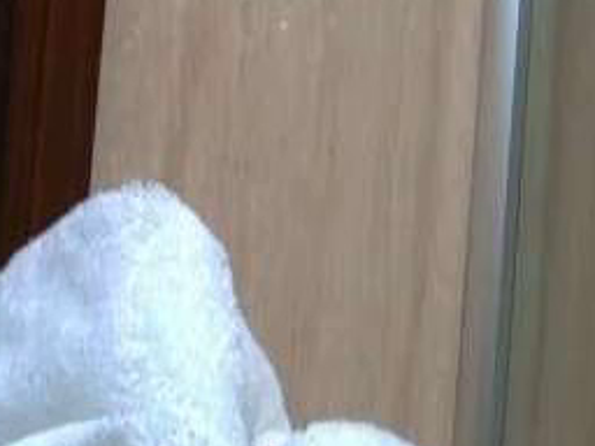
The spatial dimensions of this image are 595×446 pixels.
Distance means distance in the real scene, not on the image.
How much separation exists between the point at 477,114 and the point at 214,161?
367mm

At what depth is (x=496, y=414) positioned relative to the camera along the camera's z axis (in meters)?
0.85

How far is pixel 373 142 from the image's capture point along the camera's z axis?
0.76 m

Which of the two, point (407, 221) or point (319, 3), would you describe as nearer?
point (319, 3)

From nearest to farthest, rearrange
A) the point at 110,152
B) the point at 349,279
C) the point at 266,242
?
the point at 110,152 < the point at 266,242 < the point at 349,279

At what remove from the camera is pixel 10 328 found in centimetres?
20.4

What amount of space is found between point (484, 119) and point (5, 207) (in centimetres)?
56.0

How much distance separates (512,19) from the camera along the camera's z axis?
0.88 m

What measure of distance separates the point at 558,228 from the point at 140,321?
89.1 cm

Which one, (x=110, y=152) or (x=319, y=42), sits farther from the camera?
(x=319, y=42)

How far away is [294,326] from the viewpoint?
2.272 feet

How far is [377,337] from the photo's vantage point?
77.2 centimetres

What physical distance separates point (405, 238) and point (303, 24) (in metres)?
0.21

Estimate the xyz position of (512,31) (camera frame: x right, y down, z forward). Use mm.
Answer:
(231, -159, 880)

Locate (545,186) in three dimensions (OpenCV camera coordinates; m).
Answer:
(0.291, -0.033, 0.967)

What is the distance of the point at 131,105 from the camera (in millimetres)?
573

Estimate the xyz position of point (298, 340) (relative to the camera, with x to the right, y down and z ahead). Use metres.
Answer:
(-0.001, 0.080, 0.697)

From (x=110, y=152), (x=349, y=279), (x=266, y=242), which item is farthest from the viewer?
(x=349, y=279)

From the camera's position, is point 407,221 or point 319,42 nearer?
point 319,42

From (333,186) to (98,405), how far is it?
546 mm

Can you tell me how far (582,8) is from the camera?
3.415ft

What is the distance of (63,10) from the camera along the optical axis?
1.688ft
